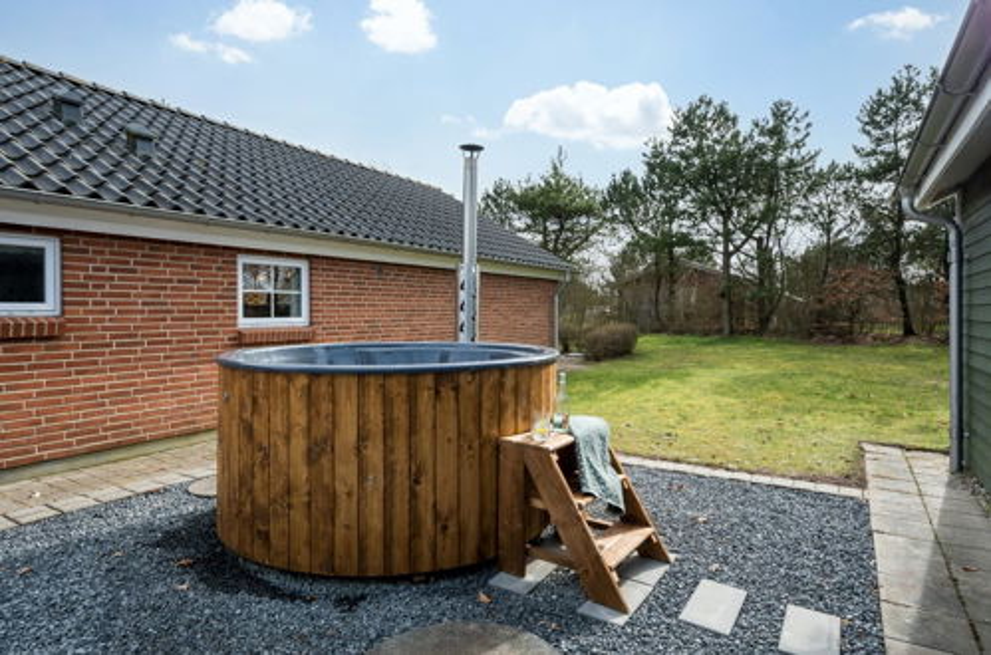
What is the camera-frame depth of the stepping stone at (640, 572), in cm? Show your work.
Opposite edges: (620, 566), (664, 575)
Actual span across the line of sight: about 24.8 cm
Span in the image = sqrt((664 - 620)^2 + (575 - 566)^2) = 45 px
Focal length: about 560 px
Depth = focal length * actual span / span in the image = 560 * 24.8 / 45 = 308.6 cm
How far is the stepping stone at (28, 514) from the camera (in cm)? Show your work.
Opposite edges: (8, 520), (56, 509)
Actual span across the line of sight: about 34.3 cm
Span in the image = sqrt((56 - 8)^2 + (520 - 509)^2) = 49 px
Depth = focal length * actual span / span in the image = 560 * 34.3 / 49 = 392.0 cm
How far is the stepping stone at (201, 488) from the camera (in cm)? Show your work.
Opposite edges: (187, 487), (216, 487)
Actual span across the line of sight: about 24.0 cm
Span in the image = 216 - 187 = 29 px
Depth = focal length * actual span / span in the image = 560 * 24.0 / 29 = 463.4 cm
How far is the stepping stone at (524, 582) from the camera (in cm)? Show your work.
Opposite edges: (490, 586), (554, 564)
Actual span across the line of sight: about 36.2 cm
Span in the image = sqrt((554 - 490)^2 + (586 - 564)^2) = 68 px
Depth = focal length * actual span / span in the image = 560 * 36.2 / 68 = 298.1 cm
